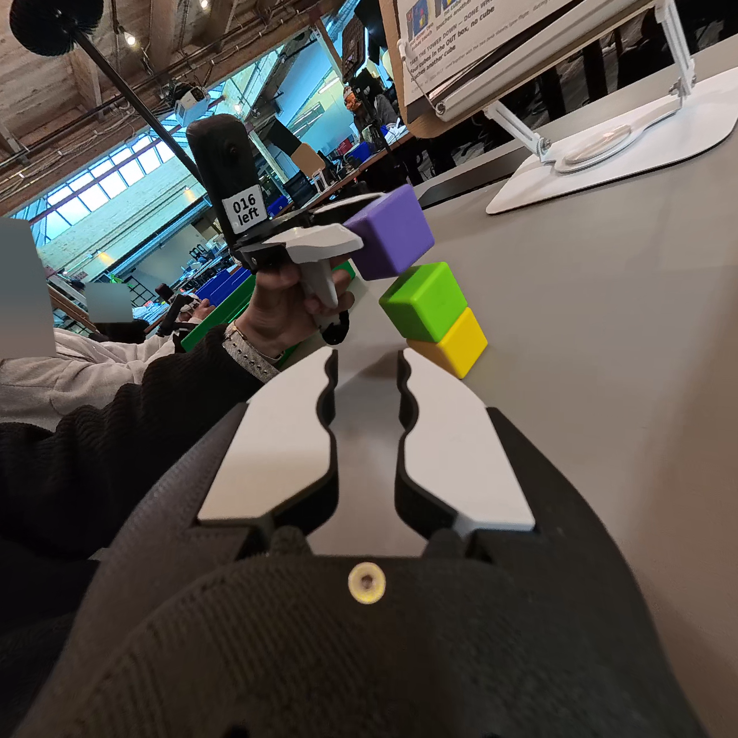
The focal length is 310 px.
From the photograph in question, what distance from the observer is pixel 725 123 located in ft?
0.87

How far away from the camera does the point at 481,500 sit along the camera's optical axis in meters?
0.07

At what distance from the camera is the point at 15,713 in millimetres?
198

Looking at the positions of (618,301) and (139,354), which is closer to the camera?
(618,301)

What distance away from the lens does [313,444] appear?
0.08 m

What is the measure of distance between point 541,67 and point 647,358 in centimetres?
28.0

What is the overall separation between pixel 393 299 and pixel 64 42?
7.644 feet

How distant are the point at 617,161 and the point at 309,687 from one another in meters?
0.47

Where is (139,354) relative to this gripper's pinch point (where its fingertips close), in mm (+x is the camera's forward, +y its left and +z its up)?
(868, 750, 41)

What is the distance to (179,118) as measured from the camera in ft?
16.09

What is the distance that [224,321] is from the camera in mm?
612

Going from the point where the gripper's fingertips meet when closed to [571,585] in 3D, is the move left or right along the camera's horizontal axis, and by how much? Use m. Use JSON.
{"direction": "right", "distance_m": 0.036}

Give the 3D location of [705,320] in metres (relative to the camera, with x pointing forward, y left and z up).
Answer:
(0.171, -0.186, 0.027)

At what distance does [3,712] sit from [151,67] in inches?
282.16

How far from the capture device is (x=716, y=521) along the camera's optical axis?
0.12 meters

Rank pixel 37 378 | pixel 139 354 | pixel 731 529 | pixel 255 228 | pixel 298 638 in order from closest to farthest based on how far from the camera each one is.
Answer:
pixel 298 638 → pixel 731 529 → pixel 255 228 → pixel 37 378 → pixel 139 354

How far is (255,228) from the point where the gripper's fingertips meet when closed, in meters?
0.22

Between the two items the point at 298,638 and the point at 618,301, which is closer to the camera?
the point at 298,638

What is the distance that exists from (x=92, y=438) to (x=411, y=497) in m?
0.40

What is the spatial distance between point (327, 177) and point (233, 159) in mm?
2868

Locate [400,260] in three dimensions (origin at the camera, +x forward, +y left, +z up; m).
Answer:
(0.195, -0.020, 0.069)

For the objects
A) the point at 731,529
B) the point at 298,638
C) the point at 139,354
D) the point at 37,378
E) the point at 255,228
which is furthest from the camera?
the point at 139,354

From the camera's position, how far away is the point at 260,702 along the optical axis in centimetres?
3.9

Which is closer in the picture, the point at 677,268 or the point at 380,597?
the point at 380,597

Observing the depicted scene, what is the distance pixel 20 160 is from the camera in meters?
4.25

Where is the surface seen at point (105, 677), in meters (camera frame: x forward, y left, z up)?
(0.041, 0.035, -0.040)

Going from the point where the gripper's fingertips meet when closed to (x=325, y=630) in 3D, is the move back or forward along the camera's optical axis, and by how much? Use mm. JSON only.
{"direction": "back", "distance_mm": 100}
